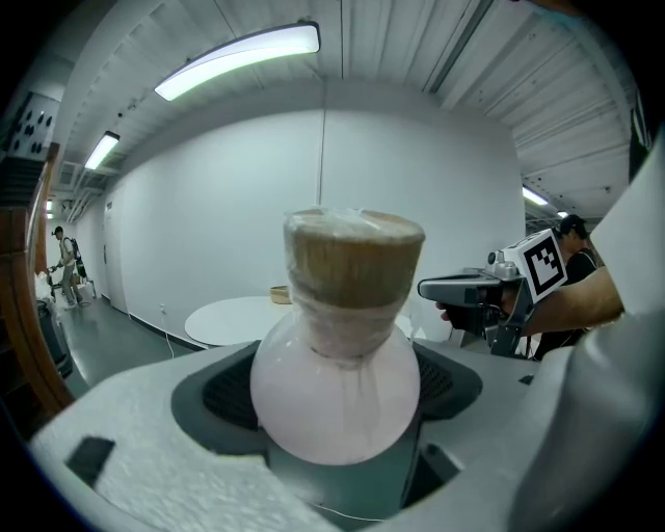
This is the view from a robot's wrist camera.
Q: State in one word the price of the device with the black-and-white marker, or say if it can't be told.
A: Unknown
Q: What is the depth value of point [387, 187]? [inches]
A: Close to 38.2 inches.
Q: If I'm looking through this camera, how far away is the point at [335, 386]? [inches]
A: 2.5 inches or so.
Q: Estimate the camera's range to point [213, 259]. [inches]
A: I'd say 43.2 inches.
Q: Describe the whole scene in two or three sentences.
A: A fisheye view shows a room with white walls, a ribbed white ceiling and bright strip lights. In the middle is a rounded pale object topped by a brownish cylinder wrapped in clear plastic, with a white round table behind it. On the right a hand holds a device with a black-and-white square marker, and people are visible in the background.
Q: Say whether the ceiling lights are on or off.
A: The ceiling lights are on.
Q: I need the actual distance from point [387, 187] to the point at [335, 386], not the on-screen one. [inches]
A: Straight line: 44.8 inches.
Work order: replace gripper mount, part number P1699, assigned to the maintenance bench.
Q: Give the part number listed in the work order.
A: The part number listed is P1699.
